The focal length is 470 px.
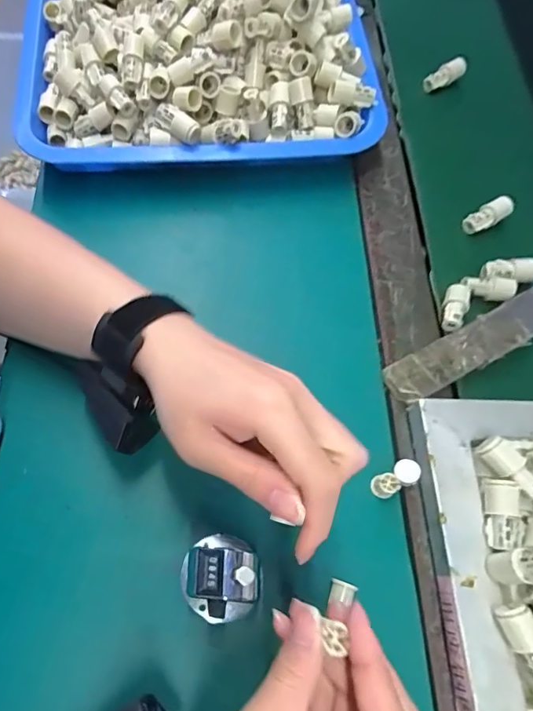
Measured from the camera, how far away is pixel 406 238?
1.512ft

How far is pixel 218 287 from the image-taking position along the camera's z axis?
444 millimetres

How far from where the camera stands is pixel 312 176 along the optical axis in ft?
1.57

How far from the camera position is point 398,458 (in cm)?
34.9

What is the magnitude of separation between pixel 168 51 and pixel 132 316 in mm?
293

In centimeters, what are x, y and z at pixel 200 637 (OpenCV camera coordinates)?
(-4.8, 19.7, 30.5)

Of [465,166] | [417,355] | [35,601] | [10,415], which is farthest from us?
[465,166]

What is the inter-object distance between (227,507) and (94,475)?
4.08 inches

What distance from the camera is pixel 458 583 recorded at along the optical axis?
0.999 ft

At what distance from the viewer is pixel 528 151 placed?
542 millimetres

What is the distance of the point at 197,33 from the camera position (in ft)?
1.43

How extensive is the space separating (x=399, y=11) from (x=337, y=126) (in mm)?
365

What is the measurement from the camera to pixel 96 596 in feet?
0.99

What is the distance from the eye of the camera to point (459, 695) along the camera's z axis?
28.4 cm

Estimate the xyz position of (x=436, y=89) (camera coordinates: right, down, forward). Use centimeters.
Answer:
(17.5, -28.6, 58.2)

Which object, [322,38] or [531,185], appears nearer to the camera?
[322,38]

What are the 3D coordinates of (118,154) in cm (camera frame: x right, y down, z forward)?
(-13.3, -17.3, 40.7)

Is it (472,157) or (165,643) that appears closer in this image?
(165,643)

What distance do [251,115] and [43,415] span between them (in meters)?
0.32

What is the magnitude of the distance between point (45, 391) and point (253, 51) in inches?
14.00

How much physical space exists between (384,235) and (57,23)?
0.40 m

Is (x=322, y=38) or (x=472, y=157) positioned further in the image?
(x=472, y=157)

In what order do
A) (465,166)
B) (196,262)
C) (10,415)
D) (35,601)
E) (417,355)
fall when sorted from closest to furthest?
1. (35,601)
2. (10,415)
3. (417,355)
4. (196,262)
5. (465,166)
